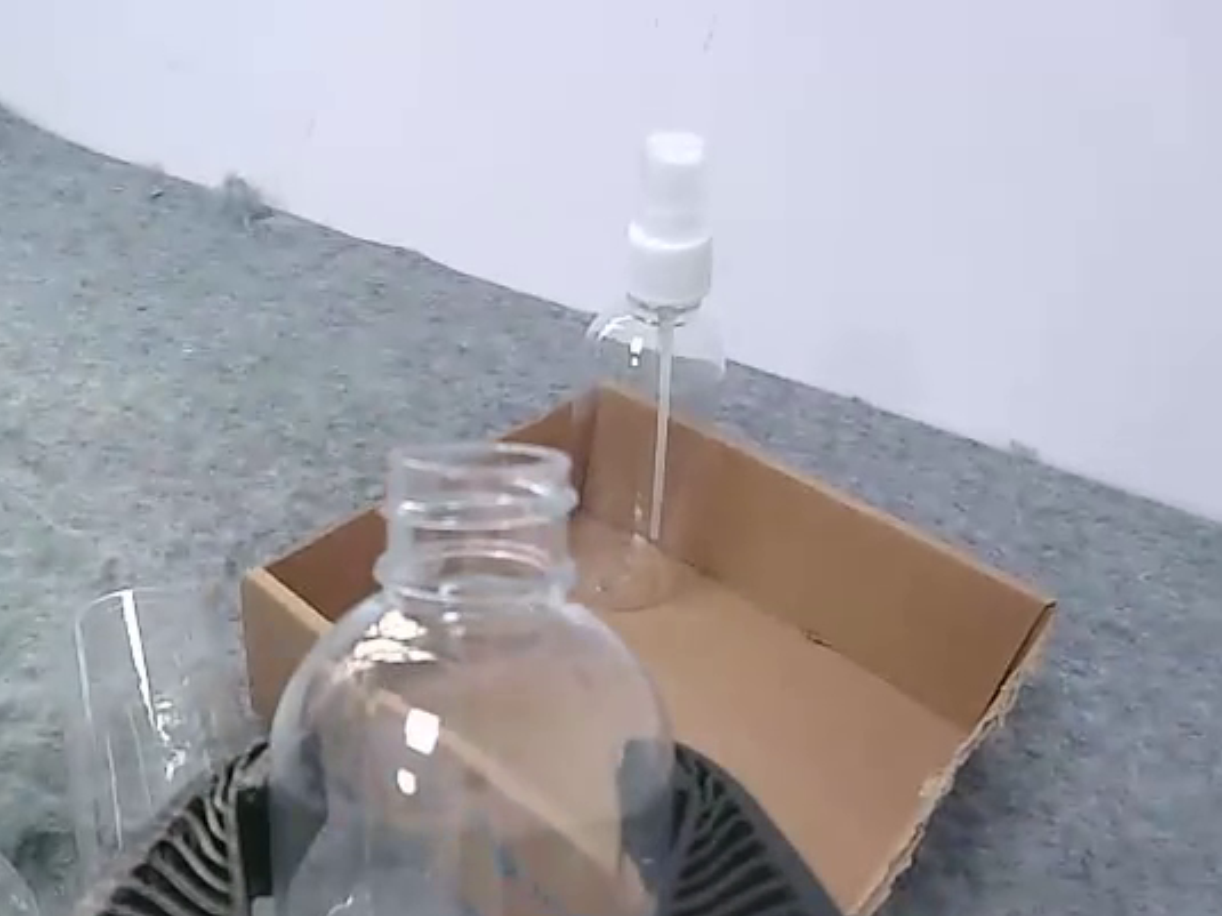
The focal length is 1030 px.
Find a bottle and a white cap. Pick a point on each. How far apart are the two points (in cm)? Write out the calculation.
Bottle: pixel (658, 343), depth: about 32.7 cm
White cap: pixel (668, 234), depth: about 30.3 cm
Difference in the image plane: about 2.7 cm
Depth difference = 32.7 - 30.3 = 2.4 cm
Distance = sqrt(difference in the image plane^2 + depth difference^2) = sqrt(2.7^2 + 2.4^2) = 3.6 cm
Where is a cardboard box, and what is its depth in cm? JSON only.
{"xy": [830, 652], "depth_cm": 38.2}
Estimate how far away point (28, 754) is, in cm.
30.9
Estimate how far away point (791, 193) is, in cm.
49.4
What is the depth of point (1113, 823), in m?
0.331
